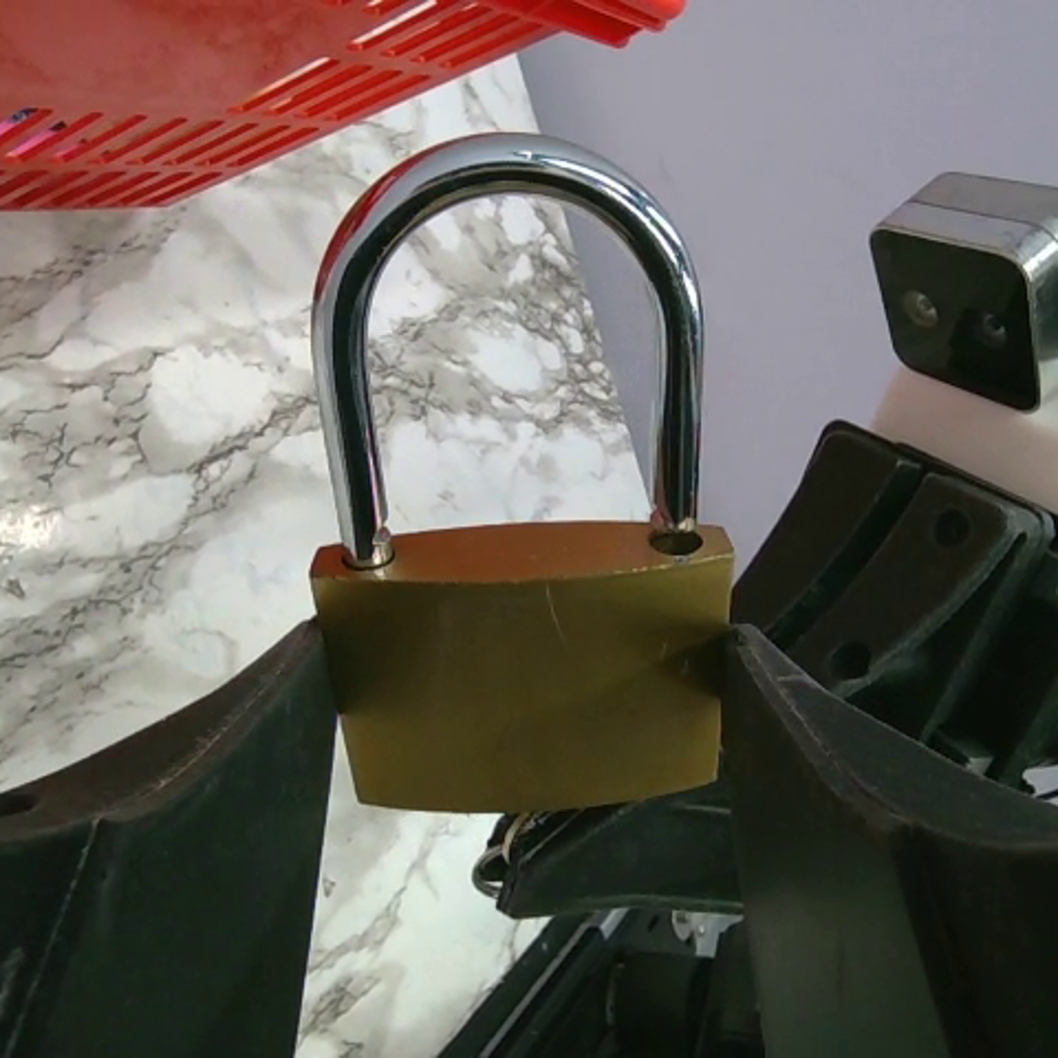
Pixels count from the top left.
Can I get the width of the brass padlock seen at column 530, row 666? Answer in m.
0.055 metres

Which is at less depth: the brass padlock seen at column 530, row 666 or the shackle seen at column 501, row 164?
the shackle

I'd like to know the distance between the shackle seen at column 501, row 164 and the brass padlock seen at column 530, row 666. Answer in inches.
2.9 inches

